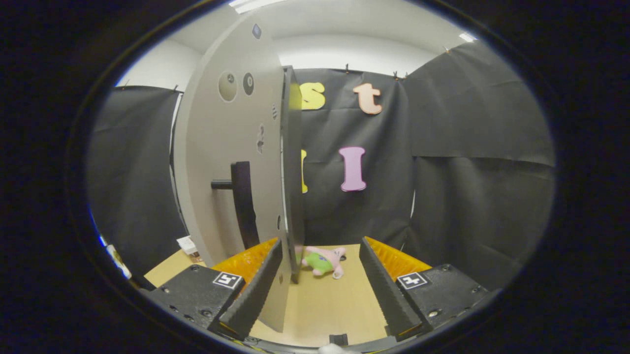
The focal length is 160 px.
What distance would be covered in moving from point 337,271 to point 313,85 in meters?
1.255

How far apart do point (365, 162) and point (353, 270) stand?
0.710 metres

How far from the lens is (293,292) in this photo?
0.487 meters

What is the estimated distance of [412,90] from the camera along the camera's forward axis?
2.527ft

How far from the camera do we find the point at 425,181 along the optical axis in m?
0.823

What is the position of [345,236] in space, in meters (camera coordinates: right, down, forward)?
(0.179, 0.454, 1.013)

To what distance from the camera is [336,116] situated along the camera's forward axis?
90.7 centimetres

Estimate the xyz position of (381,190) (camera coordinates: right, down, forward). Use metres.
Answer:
(0.393, 0.086, 0.950)

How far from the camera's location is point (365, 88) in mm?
866

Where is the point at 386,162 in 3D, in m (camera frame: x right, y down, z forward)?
(0.419, -0.116, 0.927)

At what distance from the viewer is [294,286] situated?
1.741 feet

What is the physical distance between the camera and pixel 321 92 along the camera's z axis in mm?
890

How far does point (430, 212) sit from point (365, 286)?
2.037ft

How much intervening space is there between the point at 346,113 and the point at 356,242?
0.991 m

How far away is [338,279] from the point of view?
1.939ft

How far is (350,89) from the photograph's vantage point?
34.68 inches

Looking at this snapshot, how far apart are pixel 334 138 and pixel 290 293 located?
964 mm

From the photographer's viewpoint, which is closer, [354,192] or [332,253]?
[332,253]

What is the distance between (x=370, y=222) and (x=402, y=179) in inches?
15.44
